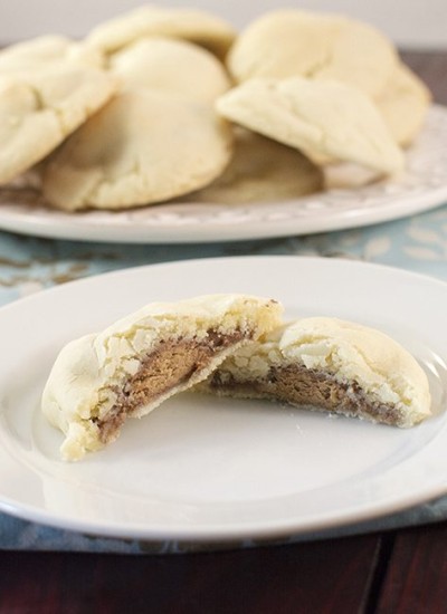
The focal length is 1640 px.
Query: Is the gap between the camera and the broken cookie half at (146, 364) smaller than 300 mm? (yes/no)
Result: No
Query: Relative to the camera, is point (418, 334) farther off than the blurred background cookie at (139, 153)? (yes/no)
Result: No
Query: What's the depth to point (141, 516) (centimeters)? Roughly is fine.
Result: 39
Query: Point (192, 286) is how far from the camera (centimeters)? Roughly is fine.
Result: 52
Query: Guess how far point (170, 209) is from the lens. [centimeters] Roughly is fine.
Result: 60
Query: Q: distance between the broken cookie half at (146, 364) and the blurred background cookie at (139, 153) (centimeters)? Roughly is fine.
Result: 17
